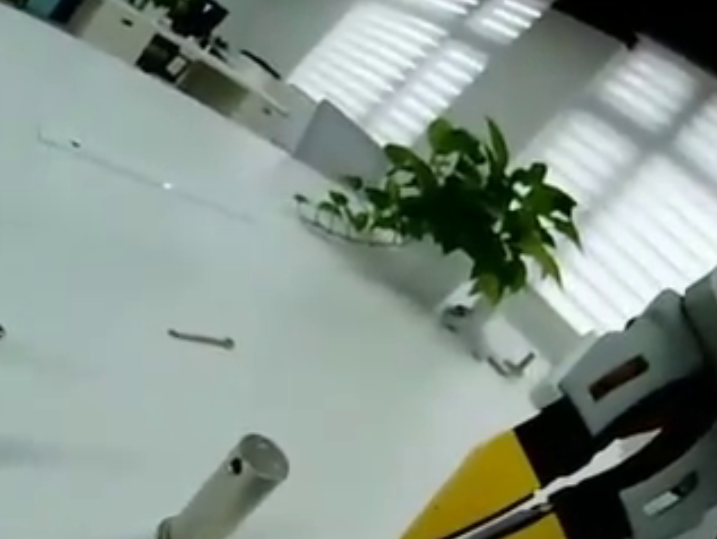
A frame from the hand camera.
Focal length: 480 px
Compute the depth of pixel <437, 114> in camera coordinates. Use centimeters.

Around 323.3 cm

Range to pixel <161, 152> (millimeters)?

Around 558 mm

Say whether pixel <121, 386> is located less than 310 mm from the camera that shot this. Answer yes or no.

Yes

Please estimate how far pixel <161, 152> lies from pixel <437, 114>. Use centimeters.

Around 294.3 cm

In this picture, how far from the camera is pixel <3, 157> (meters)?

Around 0.285 m

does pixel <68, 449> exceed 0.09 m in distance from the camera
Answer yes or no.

Yes

